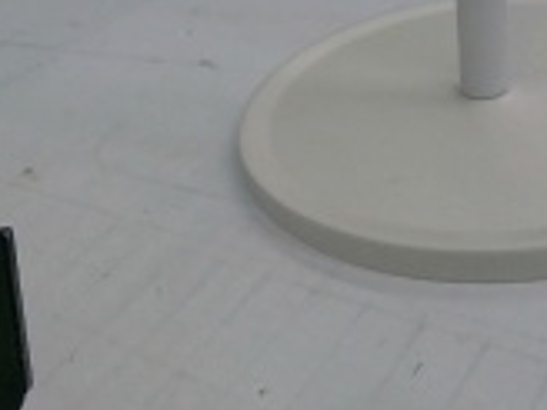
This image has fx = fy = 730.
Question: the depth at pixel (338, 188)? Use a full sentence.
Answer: From the lens, pixel (338, 188) is about 26.2 centimeters away.

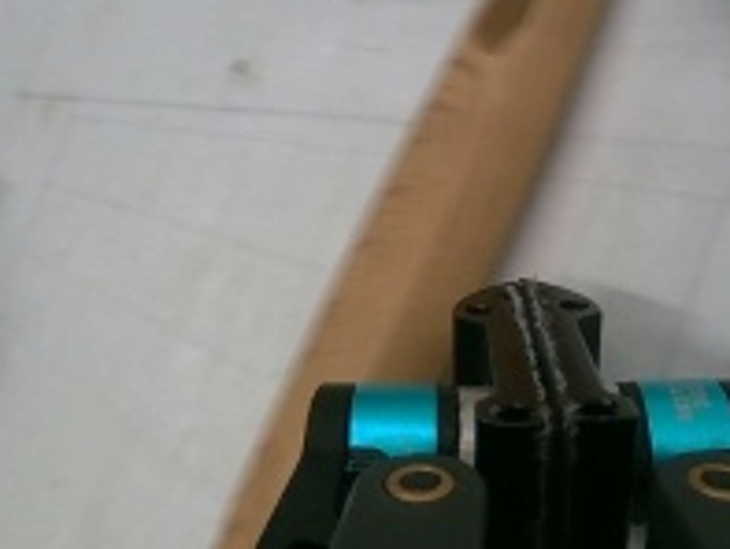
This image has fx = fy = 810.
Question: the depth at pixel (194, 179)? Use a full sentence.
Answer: From the lens, pixel (194, 179) is about 20.6 centimeters away.

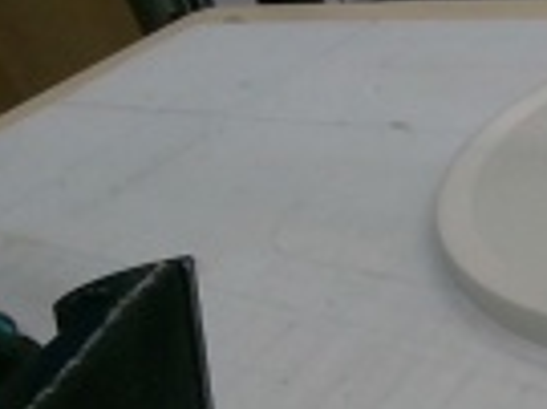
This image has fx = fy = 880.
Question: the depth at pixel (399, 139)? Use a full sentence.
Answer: From the lens, pixel (399, 139) is about 41.2 centimeters away.

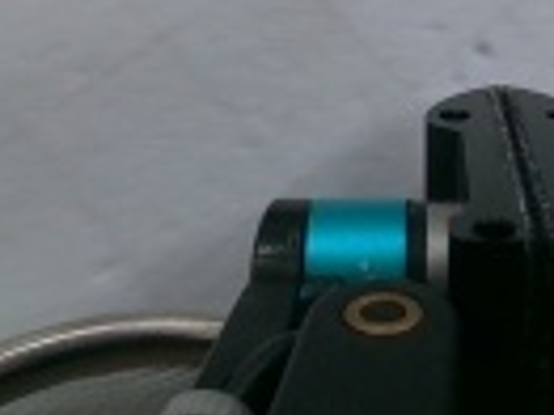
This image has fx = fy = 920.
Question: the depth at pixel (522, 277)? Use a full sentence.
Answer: From the lens, pixel (522, 277) is about 6.6 centimeters away.

